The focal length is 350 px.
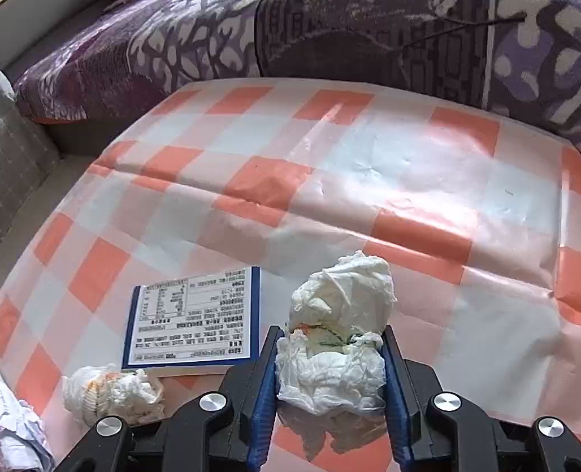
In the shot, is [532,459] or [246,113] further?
[246,113]

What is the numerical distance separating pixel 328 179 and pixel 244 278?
0.292ft

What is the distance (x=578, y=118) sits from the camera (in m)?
0.222

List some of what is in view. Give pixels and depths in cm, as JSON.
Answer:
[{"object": "stained tissue wad", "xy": [115, 391], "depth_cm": 16.3}, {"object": "purple blanket", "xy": [389, 13], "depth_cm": 28.3}, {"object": "crumpled white tissue wad", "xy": [338, 328], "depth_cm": 9.9}]

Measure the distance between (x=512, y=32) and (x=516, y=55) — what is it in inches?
0.89

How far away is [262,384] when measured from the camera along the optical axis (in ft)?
0.285

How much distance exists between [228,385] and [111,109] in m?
0.731

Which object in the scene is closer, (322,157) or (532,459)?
(532,459)

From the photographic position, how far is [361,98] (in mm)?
295

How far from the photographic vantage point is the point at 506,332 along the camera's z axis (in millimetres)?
142

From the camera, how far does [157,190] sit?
0.283 meters

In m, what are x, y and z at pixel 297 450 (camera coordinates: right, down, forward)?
(0.001, 0.104, 0.147)

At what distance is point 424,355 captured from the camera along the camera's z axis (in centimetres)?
15.4

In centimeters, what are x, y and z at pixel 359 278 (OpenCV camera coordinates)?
(2.1, 1.3, 10.2)

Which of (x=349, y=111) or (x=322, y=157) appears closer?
(x=322, y=157)

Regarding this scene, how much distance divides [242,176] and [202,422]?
0.207 metres

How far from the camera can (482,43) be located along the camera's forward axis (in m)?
0.248

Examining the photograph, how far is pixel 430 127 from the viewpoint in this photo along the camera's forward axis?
0.250 metres
